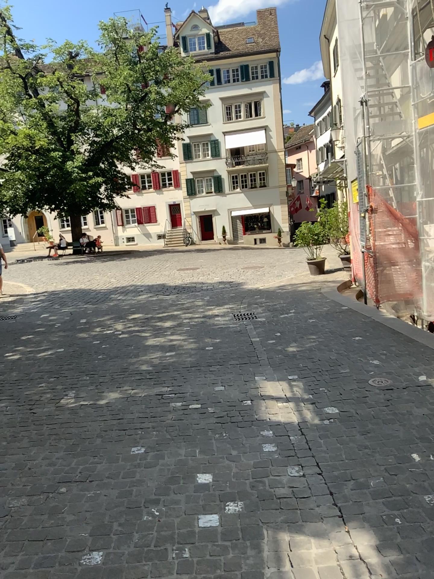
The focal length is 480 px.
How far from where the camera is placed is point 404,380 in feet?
13.4

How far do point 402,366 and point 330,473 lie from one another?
1967 millimetres

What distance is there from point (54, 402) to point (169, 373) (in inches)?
45.2

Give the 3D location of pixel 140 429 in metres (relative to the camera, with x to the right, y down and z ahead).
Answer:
(-0.58, 1.05, 3.58)

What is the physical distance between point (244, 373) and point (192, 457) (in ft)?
5.54

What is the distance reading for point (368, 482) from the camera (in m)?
2.65

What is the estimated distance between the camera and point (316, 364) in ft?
15.6

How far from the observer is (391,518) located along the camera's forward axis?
2334mm

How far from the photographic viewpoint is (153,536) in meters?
2.33

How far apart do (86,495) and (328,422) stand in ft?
5.60

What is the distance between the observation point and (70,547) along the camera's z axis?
89.9 inches

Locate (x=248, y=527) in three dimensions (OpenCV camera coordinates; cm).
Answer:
(15, 116, 235)

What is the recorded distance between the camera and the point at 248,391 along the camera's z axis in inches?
167

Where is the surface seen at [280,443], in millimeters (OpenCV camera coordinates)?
(417, 1037, 3225)

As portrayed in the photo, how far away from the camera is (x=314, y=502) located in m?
2.52

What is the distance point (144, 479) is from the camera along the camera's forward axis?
2.87m

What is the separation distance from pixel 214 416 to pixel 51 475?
1265 mm
